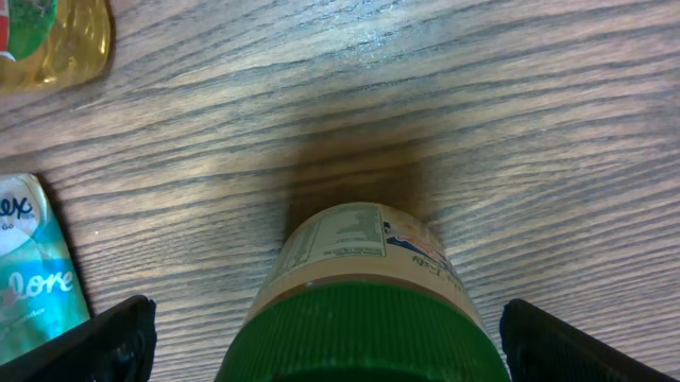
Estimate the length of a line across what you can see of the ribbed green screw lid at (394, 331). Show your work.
True span ≈ 5.1 cm
Endpoints: (240, 331), (481, 331)
Apparent span = 481 - 240 = 241 px
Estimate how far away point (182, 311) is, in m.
0.148
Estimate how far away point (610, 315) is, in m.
0.136
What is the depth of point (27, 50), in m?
0.094
